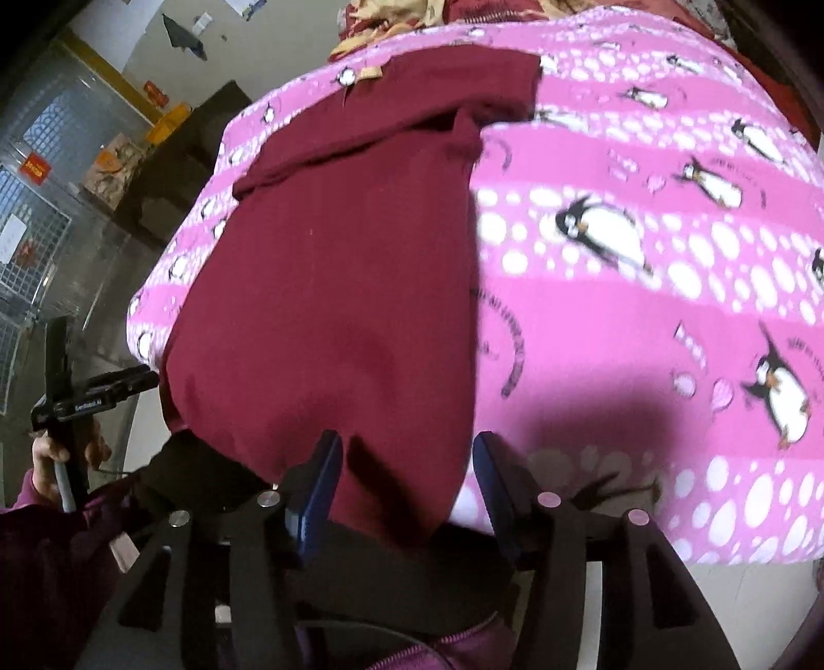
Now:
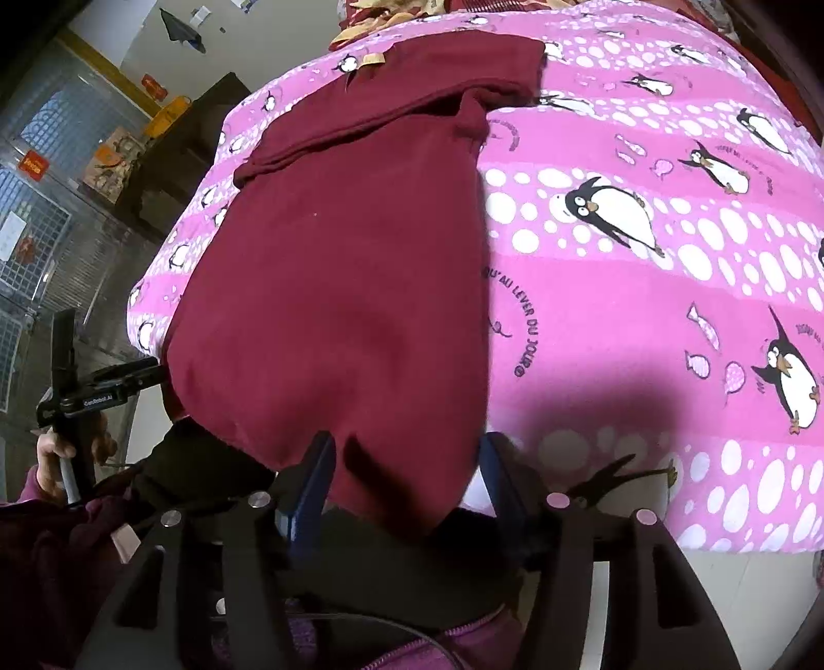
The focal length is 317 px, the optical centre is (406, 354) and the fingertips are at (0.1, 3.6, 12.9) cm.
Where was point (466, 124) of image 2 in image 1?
[460, 141]
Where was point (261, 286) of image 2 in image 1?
[259, 303]
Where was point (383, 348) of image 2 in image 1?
[375, 367]
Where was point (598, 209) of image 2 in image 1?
[587, 229]
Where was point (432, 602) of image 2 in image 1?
[428, 610]
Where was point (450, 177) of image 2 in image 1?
[443, 196]
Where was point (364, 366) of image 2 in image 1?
[357, 384]
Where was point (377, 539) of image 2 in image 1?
[375, 545]
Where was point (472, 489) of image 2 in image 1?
[462, 497]
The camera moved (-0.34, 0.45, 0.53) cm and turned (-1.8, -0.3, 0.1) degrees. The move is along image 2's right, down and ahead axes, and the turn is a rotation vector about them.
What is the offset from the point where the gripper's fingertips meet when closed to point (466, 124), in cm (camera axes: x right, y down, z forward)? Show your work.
Match in image 1: (460, 141)
Lens distortion: too large to triangulate
Estimated depth ≈ 17.1 cm
Right of the camera ≈ 4.1 cm
Down from the camera ≈ -15.6 cm
From the fingertips = (right, down, depth) − fingertips = (4.1, -15.6, 17.1) − (0.1, 3.6, 12.9) = (4.0, -19.2, 4.2) cm
Would closing now pinch that exact spot? no
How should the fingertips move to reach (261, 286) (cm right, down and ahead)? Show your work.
Match in image 1: (259, 303)
Lens distortion: small
With the camera's turn undone = (259, 303) rotated by (1.8, 0.3, -0.1) degrees = (260, 293)
Parallax in y = 293 − 286 = 7 px, too small to triangulate
Estimated depth ≈ 20.4 cm
Right of the camera ≈ -10.3 cm
Down from the camera ≈ -4.8 cm
From the fingertips = (right, down, depth) − fingertips = (-10.3, -4.8, 20.4) − (0.1, 3.6, 12.9) = (-10.4, -8.4, 7.5) cm
Would closing now pinch that exact spot? no
